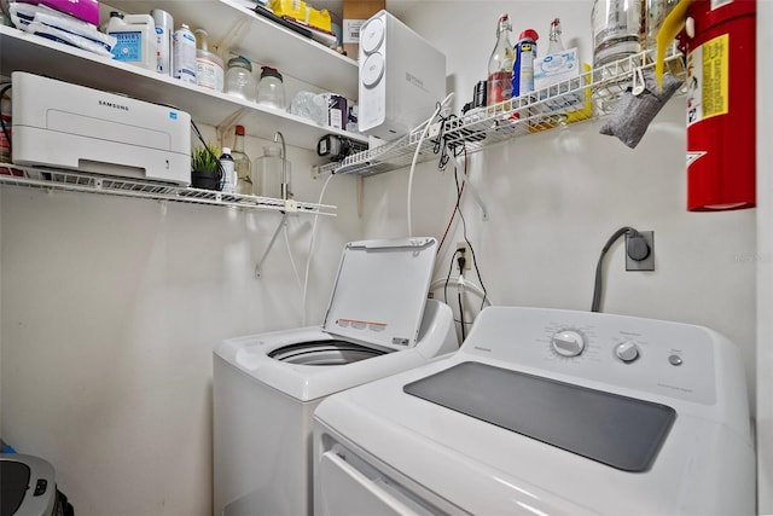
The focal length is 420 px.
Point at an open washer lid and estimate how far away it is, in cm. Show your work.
Location: (382, 291)
Edges: (350, 337), (418, 237)
Size in pixels = √((418 - 350)² + (337 - 237)²) = 121 px
Real size ≈ 36.2 cm
Distance from the camera = focal length · real size / size in pixels = 420 · 36.2 / 121 = 125.7 cm
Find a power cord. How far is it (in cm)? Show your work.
Location: (460, 291)
Edges: (458, 249), (461, 341)
Size in pixels = √((461 - 458)² + (341 - 249)²) = 92 px
Real size ≈ 29.0 cm
Distance from the camera = focal length · real size / size in pixels = 420 · 29.0 / 92 = 132.4 cm
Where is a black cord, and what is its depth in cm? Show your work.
Location: (470, 244)
Edges: (454, 168), (482, 308)
Size in pixels = √((482 - 454)² + (308 - 168)²) = 143 px
Real size ≈ 45.5 cm
Distance from the camera = focal length · real size / size in pixels = 420 · 45.5 / 143 = 133.6 cm
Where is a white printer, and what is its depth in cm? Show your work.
Location: (98, 132)
Edges: (13, 111), (190, 154)
Size in pixels = √((190 - 13)² + (154 - 111)²) = 182 px
Real size ≈ 39.4 cm
Distance from the camera = focal length · real size / size in pixels = 420 · 39.4 / 182 = 90.9 cm
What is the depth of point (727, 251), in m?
0.865
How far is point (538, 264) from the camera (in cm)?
114.4
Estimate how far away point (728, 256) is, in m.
0.863
